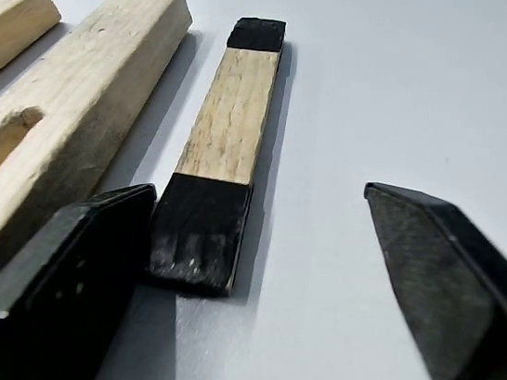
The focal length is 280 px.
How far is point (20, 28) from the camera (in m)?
0.146
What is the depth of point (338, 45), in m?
0.168
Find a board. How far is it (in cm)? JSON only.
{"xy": [44, 143], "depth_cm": 8.8}
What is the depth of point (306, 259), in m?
0.094
